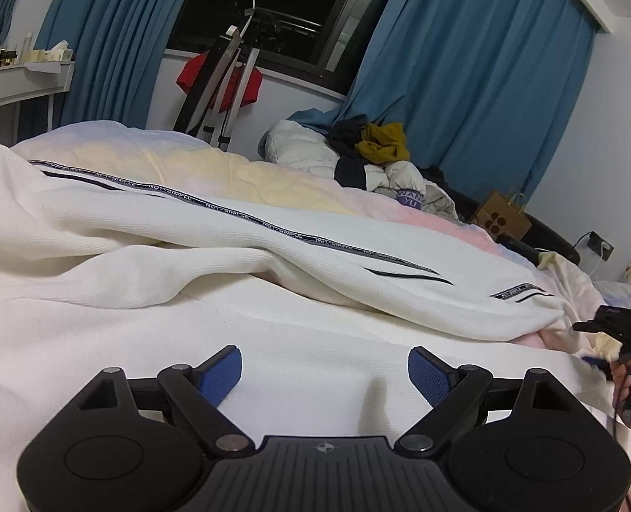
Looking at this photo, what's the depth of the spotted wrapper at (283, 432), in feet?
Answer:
I can't answer that: there isn't a spotted wrapper in the photo.
